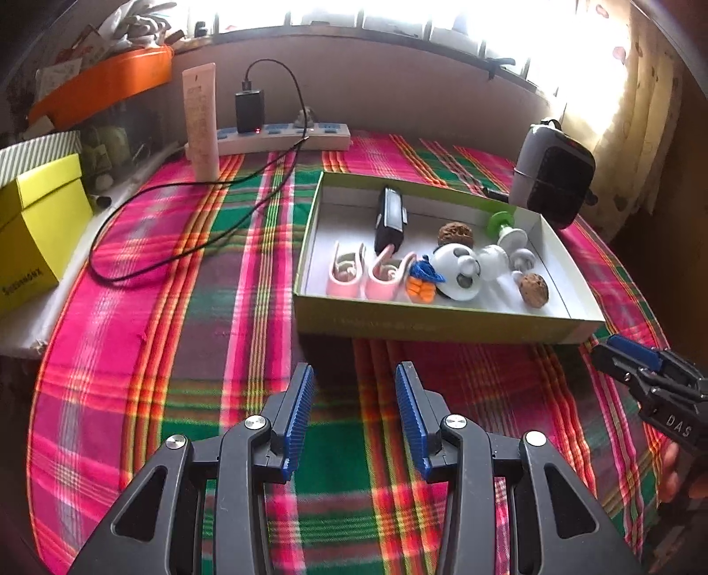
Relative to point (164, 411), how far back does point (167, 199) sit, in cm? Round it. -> 13
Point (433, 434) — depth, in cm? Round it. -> 7
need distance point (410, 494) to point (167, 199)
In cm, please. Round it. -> 35
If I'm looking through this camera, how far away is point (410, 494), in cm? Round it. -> 11
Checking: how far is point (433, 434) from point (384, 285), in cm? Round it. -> 11
